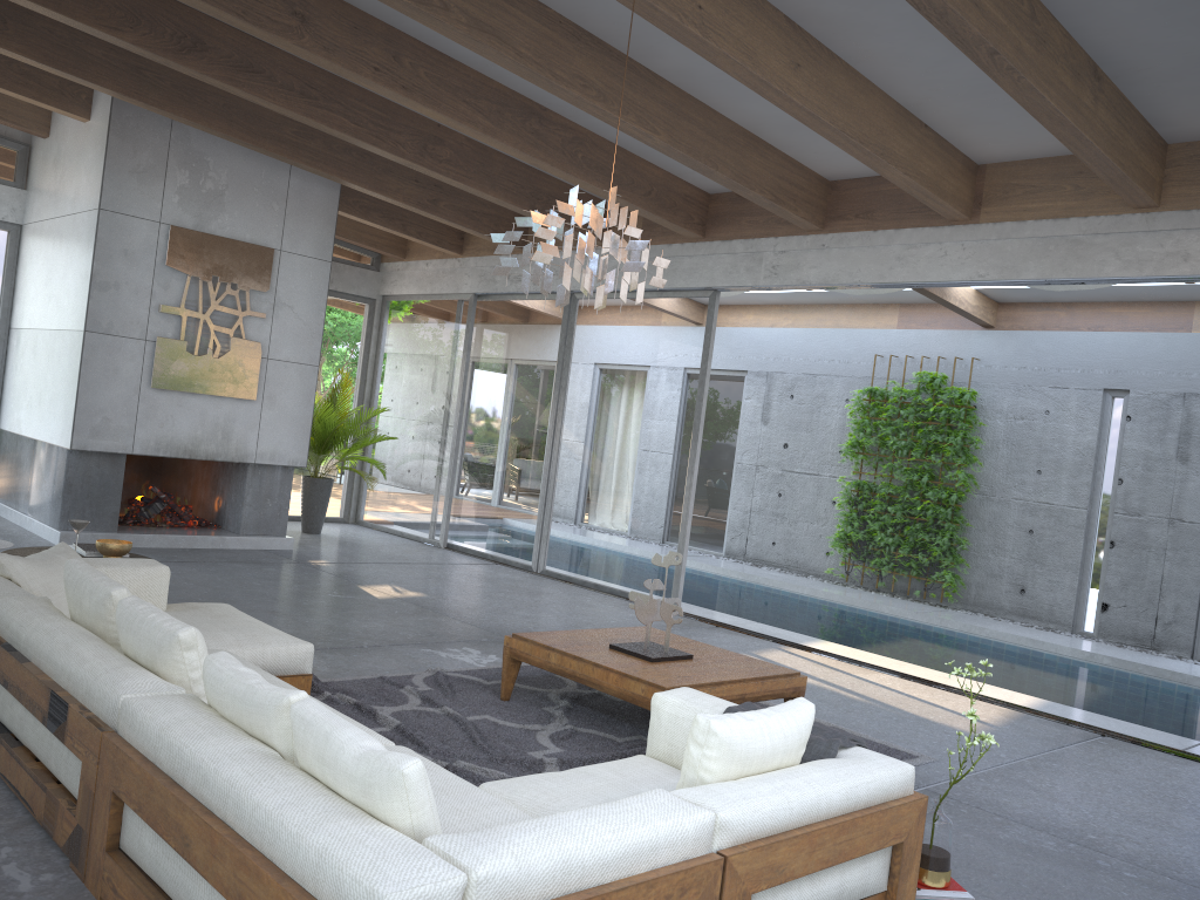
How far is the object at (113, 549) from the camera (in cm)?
537.3
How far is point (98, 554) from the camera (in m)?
5.543
